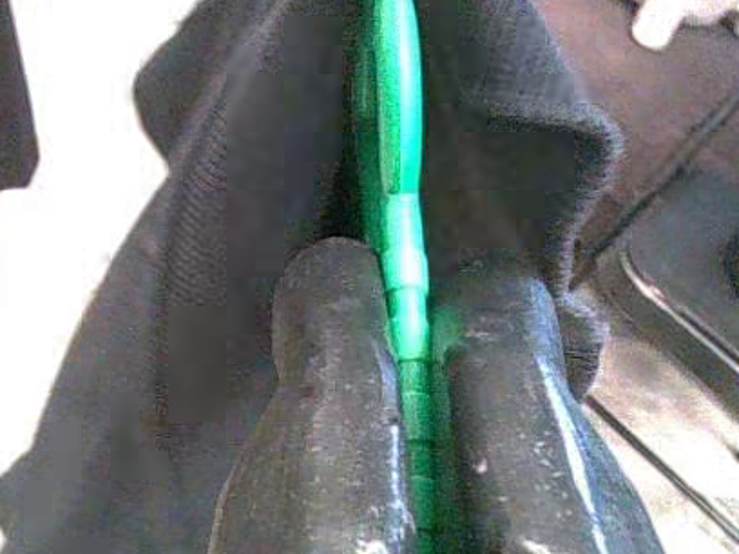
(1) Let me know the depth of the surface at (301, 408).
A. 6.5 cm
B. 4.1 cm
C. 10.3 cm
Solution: A
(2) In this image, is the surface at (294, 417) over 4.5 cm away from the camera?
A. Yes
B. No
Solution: A
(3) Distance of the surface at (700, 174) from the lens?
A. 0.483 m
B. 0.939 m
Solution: B
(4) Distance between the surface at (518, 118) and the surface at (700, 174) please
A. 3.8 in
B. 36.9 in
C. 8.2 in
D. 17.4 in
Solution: B
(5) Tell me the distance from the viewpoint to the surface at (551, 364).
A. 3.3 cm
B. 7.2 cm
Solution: B
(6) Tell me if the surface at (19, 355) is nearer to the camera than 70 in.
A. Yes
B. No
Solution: A
